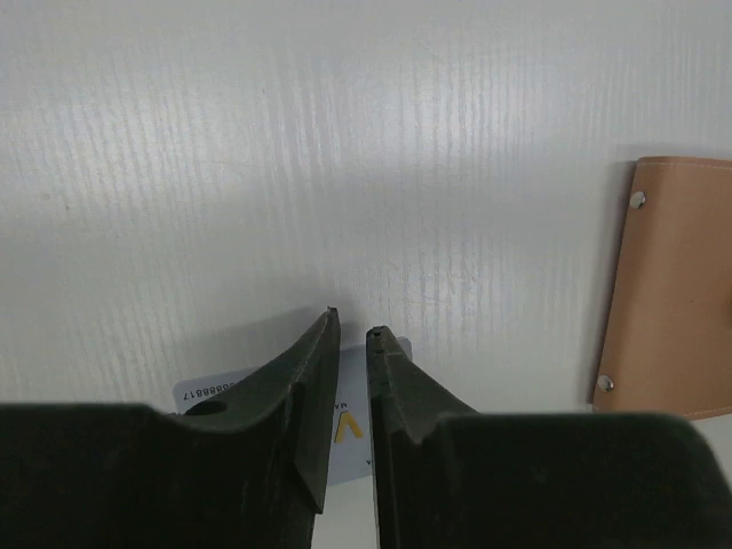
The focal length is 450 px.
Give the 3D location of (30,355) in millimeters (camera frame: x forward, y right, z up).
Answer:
(140, -107, -24)

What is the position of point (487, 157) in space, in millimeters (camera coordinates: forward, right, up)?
(161, 43, 44)

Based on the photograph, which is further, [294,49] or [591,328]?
[591,328]

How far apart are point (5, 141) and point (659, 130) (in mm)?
225

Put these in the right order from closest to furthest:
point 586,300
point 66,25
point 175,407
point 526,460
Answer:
1. point 526,460
2. point 66,25
3. point 175,407
4. point 586,300

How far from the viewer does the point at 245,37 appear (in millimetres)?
137

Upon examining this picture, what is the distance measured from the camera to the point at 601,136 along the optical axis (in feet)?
0.555

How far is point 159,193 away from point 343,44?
0.248 ft

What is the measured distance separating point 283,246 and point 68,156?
0.069 meters

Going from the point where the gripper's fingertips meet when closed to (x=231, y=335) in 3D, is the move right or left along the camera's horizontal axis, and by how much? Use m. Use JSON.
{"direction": "left", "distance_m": 0.040}

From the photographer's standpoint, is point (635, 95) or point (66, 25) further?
point (635, 95)

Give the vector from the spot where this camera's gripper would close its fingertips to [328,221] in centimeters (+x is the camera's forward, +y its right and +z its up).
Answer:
(0.3, -0.7, 3.9)

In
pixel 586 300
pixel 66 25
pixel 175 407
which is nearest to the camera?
pixel 66 25

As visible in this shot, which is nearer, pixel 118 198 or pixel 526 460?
pixel 526 460

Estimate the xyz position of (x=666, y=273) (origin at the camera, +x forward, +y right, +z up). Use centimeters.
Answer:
(16.5, 11.1, 0.2)

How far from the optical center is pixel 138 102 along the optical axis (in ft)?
0.438

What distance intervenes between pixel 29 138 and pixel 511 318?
0.171 m

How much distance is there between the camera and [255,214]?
5.78 inches

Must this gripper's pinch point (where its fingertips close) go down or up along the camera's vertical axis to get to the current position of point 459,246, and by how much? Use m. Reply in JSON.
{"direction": "up", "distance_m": 0.031}

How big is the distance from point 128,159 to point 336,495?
140 mm

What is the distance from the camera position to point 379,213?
0.156 metres

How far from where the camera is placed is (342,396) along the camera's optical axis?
166 mm

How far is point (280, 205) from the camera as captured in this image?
0.486 ft

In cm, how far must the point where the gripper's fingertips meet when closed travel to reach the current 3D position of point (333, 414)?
3.6

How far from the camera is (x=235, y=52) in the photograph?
137 millimetres

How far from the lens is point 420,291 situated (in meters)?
0.165

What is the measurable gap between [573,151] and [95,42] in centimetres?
16.3
